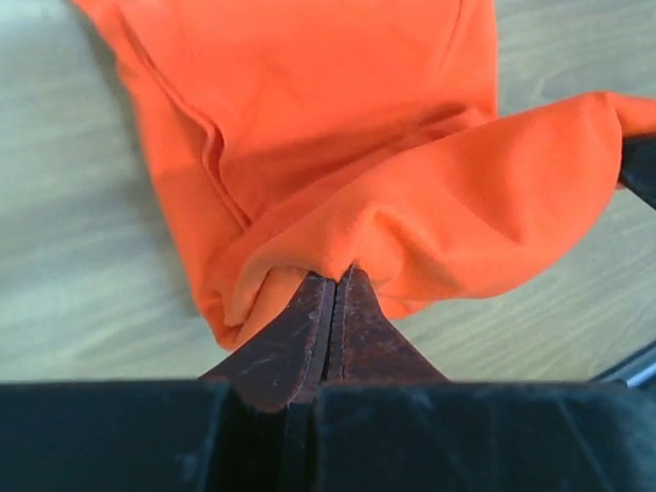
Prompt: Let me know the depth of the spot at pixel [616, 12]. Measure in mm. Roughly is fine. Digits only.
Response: 382

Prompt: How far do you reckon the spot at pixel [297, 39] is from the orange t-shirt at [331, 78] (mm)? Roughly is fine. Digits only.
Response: 27

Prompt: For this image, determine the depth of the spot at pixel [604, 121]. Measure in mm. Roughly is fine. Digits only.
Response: 183

